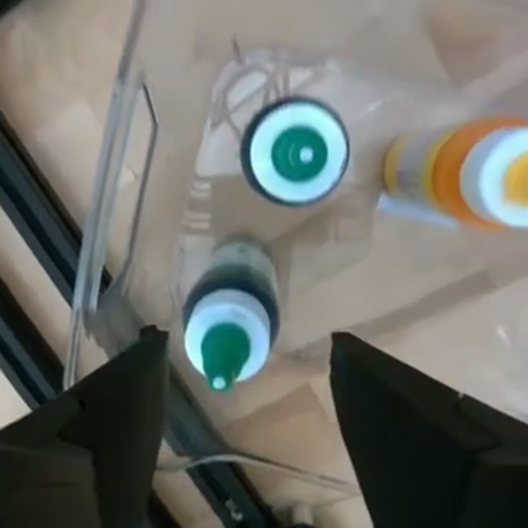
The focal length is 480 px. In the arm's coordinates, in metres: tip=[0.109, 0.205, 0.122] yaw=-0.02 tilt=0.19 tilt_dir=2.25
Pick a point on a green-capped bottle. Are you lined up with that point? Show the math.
Green-capped bottle: at (228, 326)
Going straight down, the gripper lands at: (251, 315)
Gap right in the image: about -0.007 m
Gap up in the image: about -0.003 m
Image right, in the arm's axes = (cos(yaw), sin(yaw)) = (cos(-0.02), sin(-0.02)) = (1.000, -0.020)
Image up, in the arm's axes = (-sin(yaw), cos(yaw)) = (0.020, 1.000)
Move = gap right * image right + gap up * image up = -0.007 * (1.000, -0.020) + (-0.003) * (0.020, 1.000) = (-0.007, -0.003) m
Goal = tip + move = (0.109, 0.205) + (-0.007, -0.003) = (0.102, 0.202) m
Length of the move = sqrt((-0.007)^2 + (-0.003)^2) = 0.008 m
Lined up (within 0.02 m)? 0.008 < 0.02, so yes
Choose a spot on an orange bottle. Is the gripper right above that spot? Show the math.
Orange bottle: at (493, 176)
Going straight down, the gripper lands at: (251, 315)
Gap right in the image: about 0.065 m
Gap up in the image: about 0.039 m
Image right, in the arm's axes = (cos(yaw), sin(yaw)) = (cos(-0.02), sin(-0.02)) = (1.000, -0.020)
Image up, in the arm's axes = (-sin(yaw), cos(yaw)) = (0.020, 1.000)
Move = gap right * image right + gap up * image up = 0.065 * (1.000, -0.020) + 0.039 * (0.020, 1.000) = (0.066, 0.038) m
Goal = tip + move = (0.109, 0.205) + (0.066, 0.038) = (0.175, 0.243) m
Length of the move = sqrt(0.066^2 + 0.038^2) = 0.076 m
Lined up (within 0.02 m)? 0.076 >= 0.02, so no
